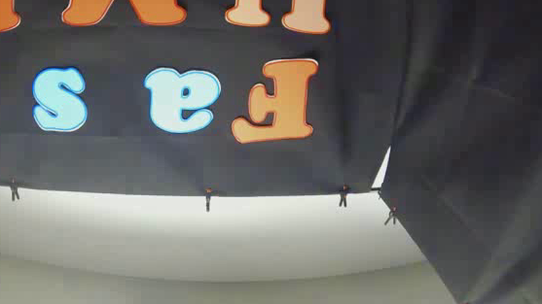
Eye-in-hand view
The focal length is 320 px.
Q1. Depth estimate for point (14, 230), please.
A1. Maybe 155.0 cm.

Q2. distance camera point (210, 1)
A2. Point (210, 1) sits about 69.2 cm away.

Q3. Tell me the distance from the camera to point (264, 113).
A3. It's roughly 92.9 cm from the lens.

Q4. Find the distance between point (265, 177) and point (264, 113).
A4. That's roughly 30.1 cm.

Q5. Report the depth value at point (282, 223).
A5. Around 208.0 cm.

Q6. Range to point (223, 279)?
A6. Roughly 221.5 cm.

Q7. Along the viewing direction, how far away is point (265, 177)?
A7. Roughly 111.3 cm.

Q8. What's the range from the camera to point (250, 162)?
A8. 104.5 cm, roughly.

